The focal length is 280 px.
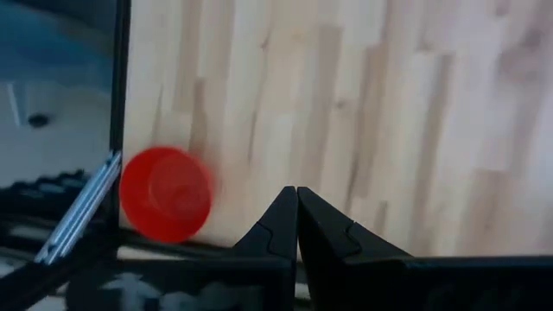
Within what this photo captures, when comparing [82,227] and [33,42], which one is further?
[33,42]

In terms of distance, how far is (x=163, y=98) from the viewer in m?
0.371

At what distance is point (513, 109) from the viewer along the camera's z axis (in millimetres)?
318

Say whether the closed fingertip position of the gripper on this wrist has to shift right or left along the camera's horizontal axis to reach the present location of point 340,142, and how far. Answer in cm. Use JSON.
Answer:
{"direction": "right", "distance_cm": 7.1}

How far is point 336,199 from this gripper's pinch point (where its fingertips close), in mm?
258

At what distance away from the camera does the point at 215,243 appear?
1.258ft

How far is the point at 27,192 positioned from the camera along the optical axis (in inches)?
17.14

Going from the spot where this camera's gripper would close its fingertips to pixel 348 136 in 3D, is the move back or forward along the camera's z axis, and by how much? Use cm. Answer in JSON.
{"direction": "forward", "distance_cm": 23.7}

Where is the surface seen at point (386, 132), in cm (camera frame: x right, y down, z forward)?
(13.5, -2.5, 33.9)

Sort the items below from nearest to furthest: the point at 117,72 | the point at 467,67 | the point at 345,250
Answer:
the point at 345,250, the point at 467,67, the point at 117,72

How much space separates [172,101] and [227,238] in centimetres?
19.7

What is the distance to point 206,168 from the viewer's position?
37.3 centimetres

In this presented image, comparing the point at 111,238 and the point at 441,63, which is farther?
the point at 111,238

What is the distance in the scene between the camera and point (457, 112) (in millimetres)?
326

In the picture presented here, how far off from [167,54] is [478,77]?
1.239 ft

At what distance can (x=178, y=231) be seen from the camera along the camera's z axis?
1.173 ft

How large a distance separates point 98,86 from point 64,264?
0.764ft

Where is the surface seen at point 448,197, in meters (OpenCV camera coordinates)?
(0.210, 0.053, 0.337)

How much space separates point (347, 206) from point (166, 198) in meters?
0.241

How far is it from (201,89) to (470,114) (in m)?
0.326

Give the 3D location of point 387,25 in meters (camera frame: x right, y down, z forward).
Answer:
(0.132, -0.150, 0.326)

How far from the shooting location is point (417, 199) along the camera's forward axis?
1.123 ft

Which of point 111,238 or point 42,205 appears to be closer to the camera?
point 111,238

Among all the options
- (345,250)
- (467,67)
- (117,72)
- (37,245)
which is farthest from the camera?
(37,245)

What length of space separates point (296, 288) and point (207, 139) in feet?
0.740

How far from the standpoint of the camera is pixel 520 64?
31.2cm

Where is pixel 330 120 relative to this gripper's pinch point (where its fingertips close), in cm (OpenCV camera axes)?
(5.8, -5.9, 23.7)
